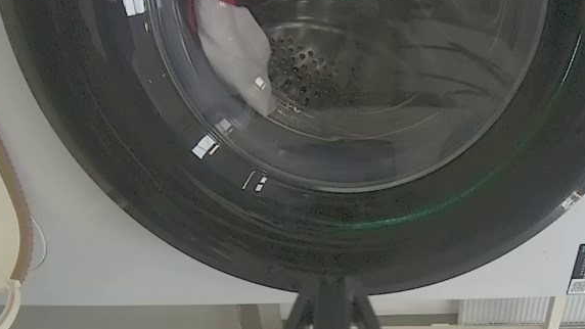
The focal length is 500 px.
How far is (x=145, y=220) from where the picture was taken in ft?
1.415

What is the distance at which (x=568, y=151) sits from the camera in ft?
1.190

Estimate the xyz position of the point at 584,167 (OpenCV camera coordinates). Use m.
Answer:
(0.219, 0.002, 0.360)

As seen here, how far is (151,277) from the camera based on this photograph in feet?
1.728

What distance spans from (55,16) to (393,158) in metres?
0.283

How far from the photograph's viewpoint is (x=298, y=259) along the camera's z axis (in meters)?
0.429

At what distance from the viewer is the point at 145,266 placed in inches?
20.51

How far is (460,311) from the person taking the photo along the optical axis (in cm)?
148.3

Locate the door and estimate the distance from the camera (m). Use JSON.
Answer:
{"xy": [86, 110], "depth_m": 0.394}

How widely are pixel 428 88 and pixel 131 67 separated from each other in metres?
0.240

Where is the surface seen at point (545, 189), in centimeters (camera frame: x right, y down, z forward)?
(19.7, 1.9, 37.6)

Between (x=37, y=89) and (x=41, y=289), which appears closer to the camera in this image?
(x=37, y=89)

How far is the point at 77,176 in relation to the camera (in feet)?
1.577

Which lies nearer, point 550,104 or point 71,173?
point 550,104

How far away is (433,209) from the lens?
40.5 centimetres

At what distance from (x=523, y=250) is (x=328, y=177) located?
19.8 cm

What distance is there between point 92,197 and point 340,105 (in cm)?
25.2
